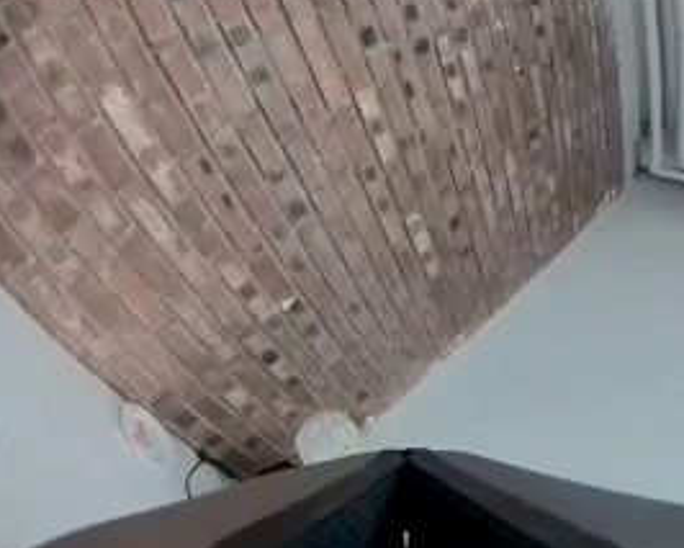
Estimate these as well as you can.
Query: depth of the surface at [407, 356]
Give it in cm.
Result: 110.2 cm from the camera.
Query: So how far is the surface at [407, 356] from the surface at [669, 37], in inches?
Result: Roughly 54.1 in.
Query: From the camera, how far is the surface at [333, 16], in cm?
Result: Somewhere near 65.2 cm.
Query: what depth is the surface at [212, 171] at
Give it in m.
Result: Around 0.672 m.
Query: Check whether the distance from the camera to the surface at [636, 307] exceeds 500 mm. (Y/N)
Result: Y
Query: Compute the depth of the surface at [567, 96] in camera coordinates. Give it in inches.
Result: Close to 40.4 in.
